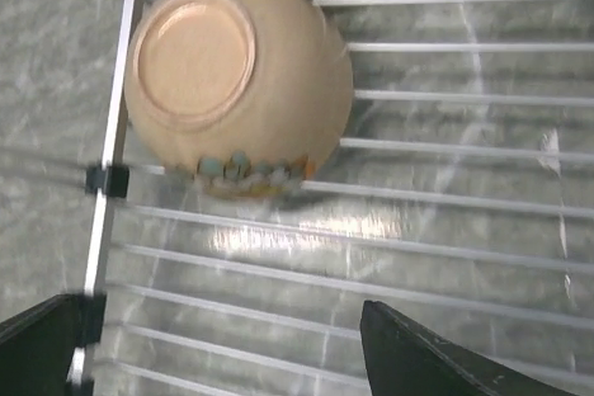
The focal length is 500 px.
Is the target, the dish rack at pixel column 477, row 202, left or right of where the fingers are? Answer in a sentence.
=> To bring the tool in line with the dish rack at pixel column 477, row 202, nudge it right.
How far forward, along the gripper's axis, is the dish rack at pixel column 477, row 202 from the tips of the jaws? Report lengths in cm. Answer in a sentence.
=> The along-axis distance from the fingertips to the dish rack at pixel column 477, row 202 works out to 10.9 cm.
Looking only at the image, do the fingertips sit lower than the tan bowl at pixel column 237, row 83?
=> Yes.
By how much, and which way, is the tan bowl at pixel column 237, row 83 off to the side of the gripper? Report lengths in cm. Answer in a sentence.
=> Lining my fingers up with the tan bowl at pixel column 237, row 83 takes a sideways move of 0.4 cm to the right.
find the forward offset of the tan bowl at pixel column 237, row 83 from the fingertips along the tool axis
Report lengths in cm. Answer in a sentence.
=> Projected onto the approach axis, the distance from the fingertips to the tan bowl at pixel column 237, row 83 comes to 10.0 cm.
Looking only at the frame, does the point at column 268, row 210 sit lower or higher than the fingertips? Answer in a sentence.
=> The point at column 268, row 210 is higher in the frame.
